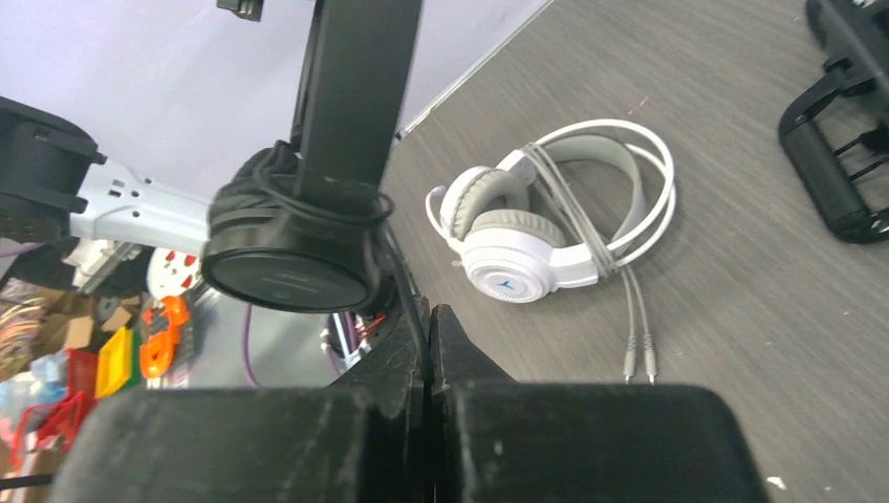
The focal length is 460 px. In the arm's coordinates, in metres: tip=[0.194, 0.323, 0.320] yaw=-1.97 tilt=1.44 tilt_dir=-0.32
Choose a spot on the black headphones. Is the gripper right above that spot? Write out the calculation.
Black headphones: at (295, 254)
Where the gripper would land: (631, 439)
Error right in the image ≈ -0.033 m
Error up in the image ≈ 0.016 m
Image right, in the arm's axes = (cos(yaw), sin(yaw)) = (cos(-1.97), sin(-1.97)) = (-0.389, -0.921)
Image up, in the arm's axes = (-sin(yaw), cos(yaw)) = (0.921, -0.389)
Move = error right · image right + error up · image up = -0.033 · (-0.389, -0.921) + 0.016 · (0.921, -0.389) = (0.028, 0.024) m
New position = tip + move = (0.194, 0.323) + (0.028, 0.024) = (0.222, 0.347) m
Length of the move = √(0.028² + 0.024²) = 0.037 m
Lined up (within 0.02 m)? 0.037 ≥ 0.02, so no
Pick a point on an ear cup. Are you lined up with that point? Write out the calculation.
Ear cup: at (520, 220)
Where the gripper would land: (631, 439)
Error right in the image ≈ -0.039 m
Error up in the image ≈ 0.176 m
Image right, in the arm's axes = (cos(yaw), sin(yaw)) = (cos(-1.97), sin(-1.97)) = (-0.389, -0.921)
Image up, in the arm's axes = (-sin(yaw), cos(yaw)) = (0.921, -0.389)
Move = error right · image right + error up · image up = -0.039 · (-0.389, -0.921) + 0.176 · (0.921, -0.389) = (0.177, -0.033) m
New position = tip + move = (0.194, 0.323) + (0.177, -0.033) = (0.371, 0.290) m
Length of the move = √(0.177² + (-0.033)²) = 0.180 m
Lined up (within 0.02 m)? 0.180 ≥ 0.02, so no
